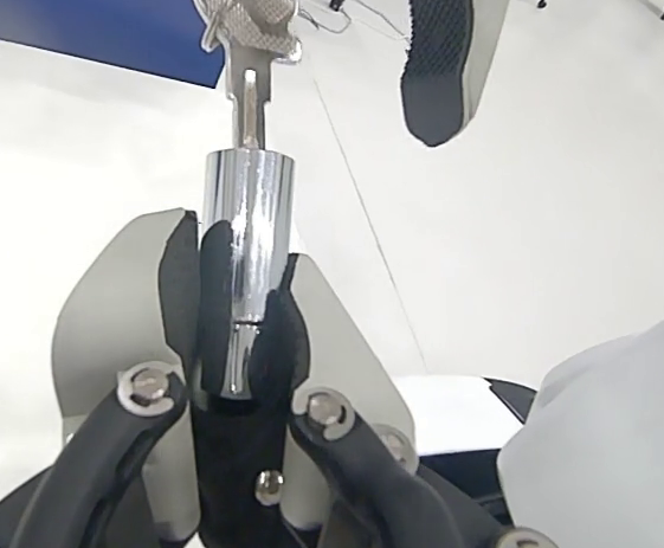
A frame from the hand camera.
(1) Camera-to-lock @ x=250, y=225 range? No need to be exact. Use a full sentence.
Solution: The lock @ x=250, y=225 lies at roughly 12 centimetres from the camera.
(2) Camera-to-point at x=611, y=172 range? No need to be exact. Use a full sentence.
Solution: The point at x=611, y=172 lies at roughly 294 centimetres from the camera.
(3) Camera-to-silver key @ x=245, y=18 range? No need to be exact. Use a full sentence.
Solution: The silver key @ x=245, y=18 lies at roughly 13 centimetres from the camera.
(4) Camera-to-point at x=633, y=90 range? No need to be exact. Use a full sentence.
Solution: The point at x=633, y=90 lies at roughly 399 centimetres from the camera.
